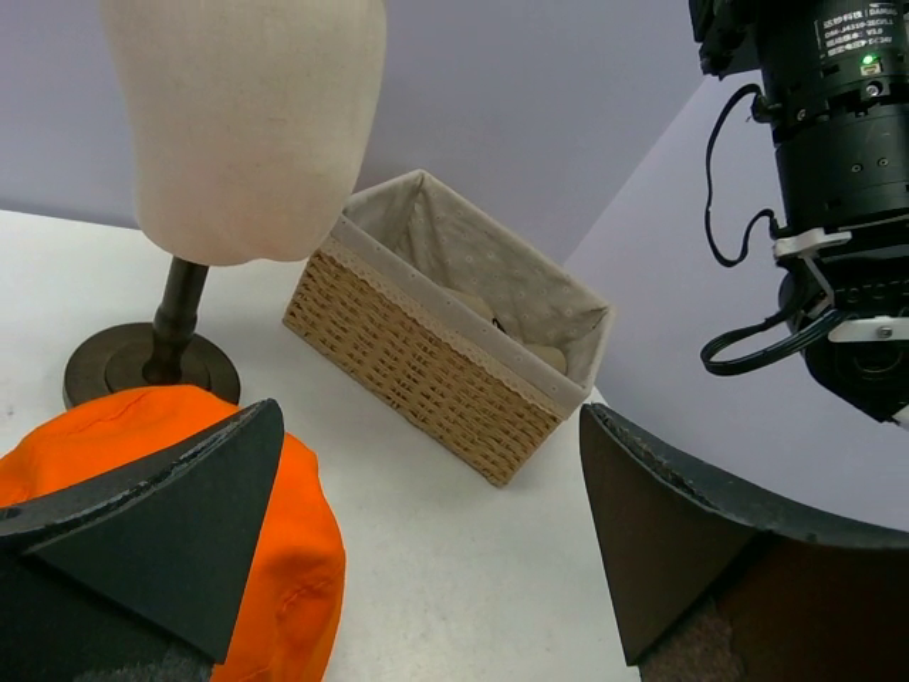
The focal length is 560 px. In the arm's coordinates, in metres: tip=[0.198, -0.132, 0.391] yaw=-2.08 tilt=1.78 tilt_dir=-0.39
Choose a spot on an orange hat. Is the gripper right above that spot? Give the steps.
Orange hat: pixel (289, 618)
Where the gripper would land: (258, 649)
Offset right in the image ≈ 0.013 m
Offset up in the image ≈ 0.024 m
Image right, in the arm's axes = (cos(yaw), sin(yaw)) = (cos(-2.08), sin(-2.08)) = (-0.487, -0.873)
Image up, in the arm's axes = (-sin(yaw), cos(yaw)) = (0.873, -0.487)
Move = offset right × image right + offset up × image up = 0.013 × (-0.487, -0.873) + 0.024 × (0.873, -0.487) = (0.015, -0.023) m
Target = tip + move = (0.198, -0.132) + (0.015, -0.023) = (0.213, -0.155) m
Length of the move = √(0.015² + (-0.023)²) = 0.027 m
Lined up (within 0.02 m)? 0.027 ≥ 0.02, so no
